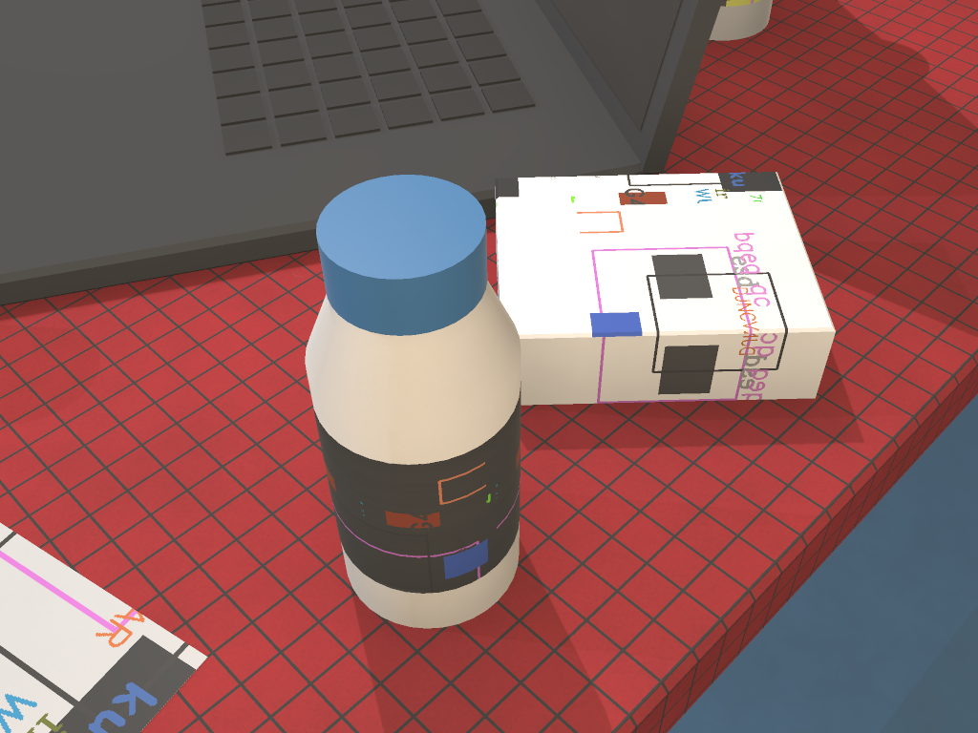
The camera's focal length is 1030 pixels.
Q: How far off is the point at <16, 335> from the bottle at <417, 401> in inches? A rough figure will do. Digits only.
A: 7
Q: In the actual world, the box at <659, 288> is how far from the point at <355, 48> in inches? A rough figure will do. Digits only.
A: 8
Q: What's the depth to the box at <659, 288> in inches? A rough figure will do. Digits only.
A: 11
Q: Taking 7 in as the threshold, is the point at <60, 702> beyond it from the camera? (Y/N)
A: Y
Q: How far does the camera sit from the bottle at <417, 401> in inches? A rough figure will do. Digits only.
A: 7
